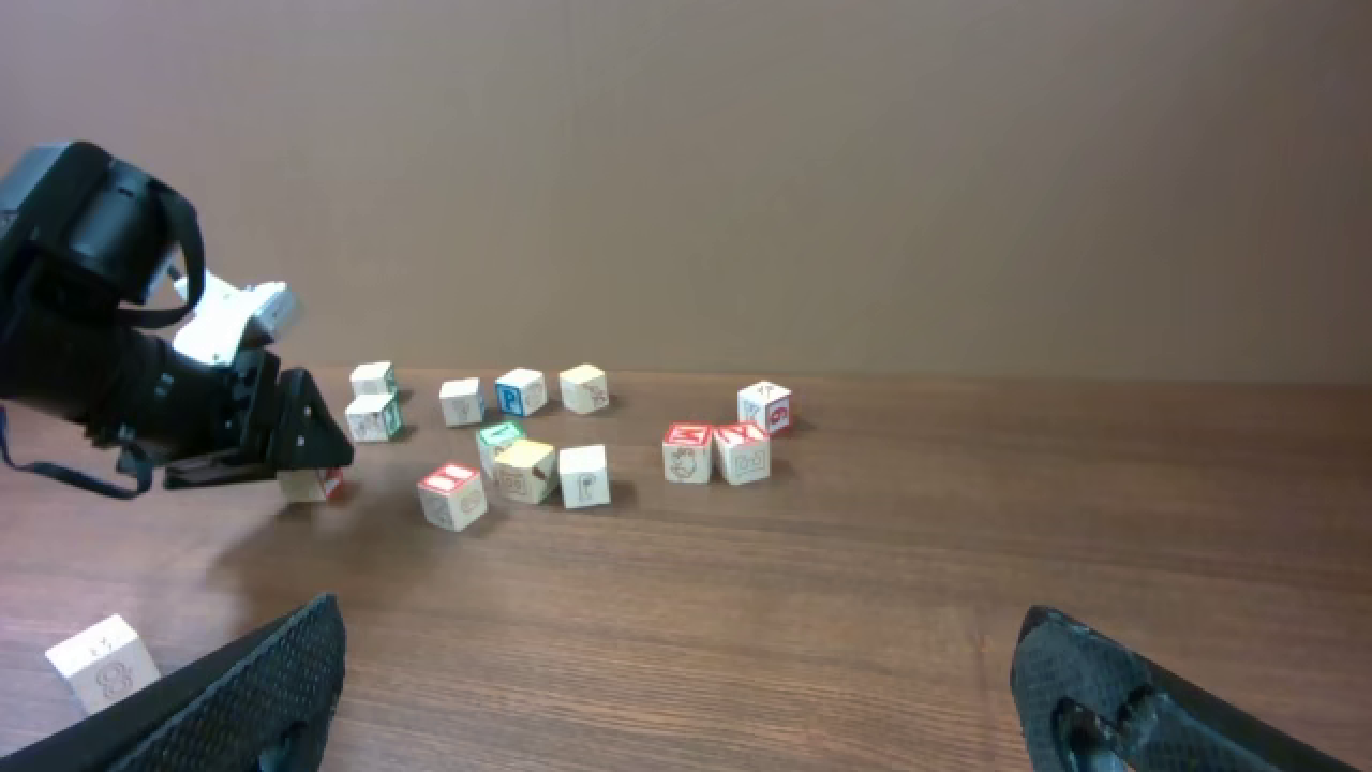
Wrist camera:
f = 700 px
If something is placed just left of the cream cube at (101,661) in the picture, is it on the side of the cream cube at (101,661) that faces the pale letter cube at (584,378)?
no

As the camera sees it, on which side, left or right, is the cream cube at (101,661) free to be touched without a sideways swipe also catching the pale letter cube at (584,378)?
left

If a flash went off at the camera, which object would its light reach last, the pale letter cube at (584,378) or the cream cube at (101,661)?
the pale letter cube

